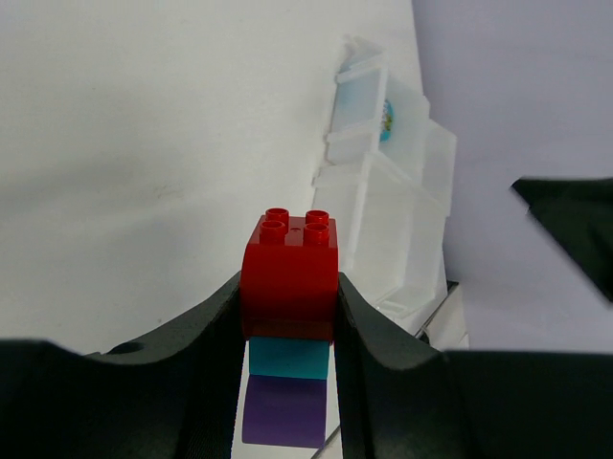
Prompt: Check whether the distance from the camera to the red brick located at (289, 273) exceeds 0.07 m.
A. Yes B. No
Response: A. Yes

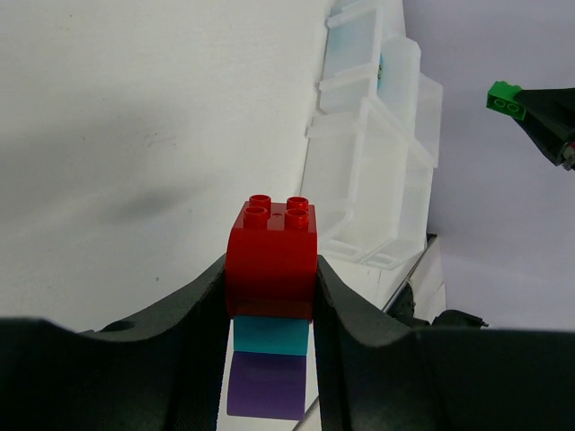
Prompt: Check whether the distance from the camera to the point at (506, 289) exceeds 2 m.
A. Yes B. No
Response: B. No

